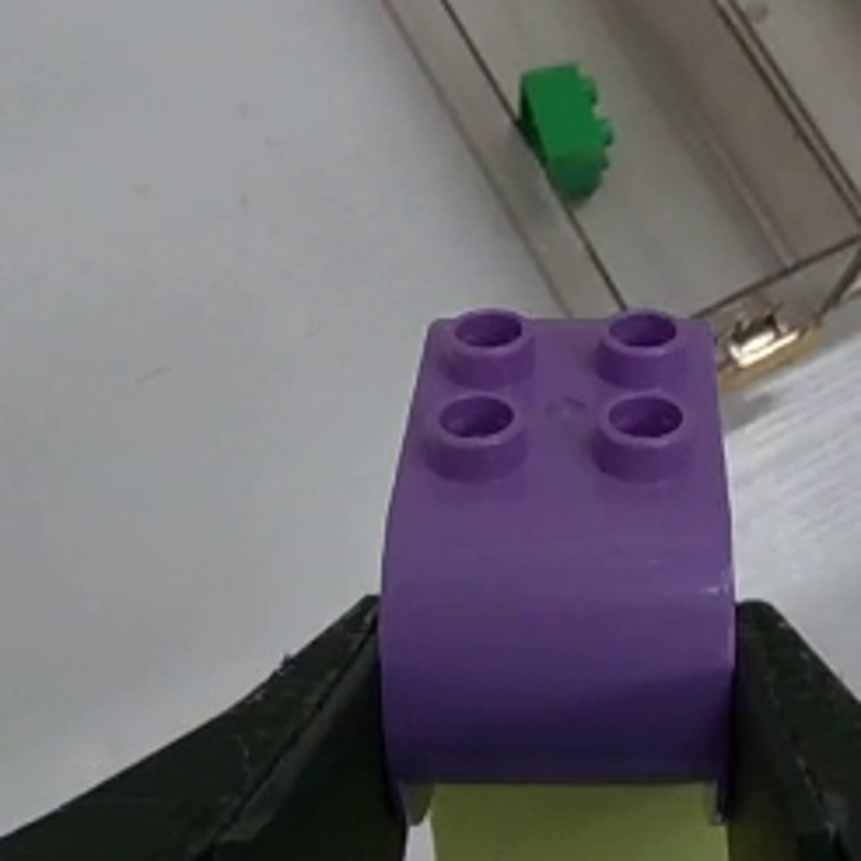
Work out how far the pale yellow-green brick located at (502, 834) is from the camera's viewpoint. Report lengths in cm. Tell me briefly.
15.2 cm or so.
How far is the pale yellow-green brick located at (502, 834) from the green lego located at (561, 124) (cm)? Tell me briefly.
Roughly 32.1 cm in a straight line.
Any idea how wide the purple lego located at (554, 565) is (cm)? Answer in a sentence.
I'd say 3.1 cm.
nearer the camera? the green lego located at (561, 124) or the purple lego located at (554, 565)
Answer in a sentence.
The nearer one is the purple lego.
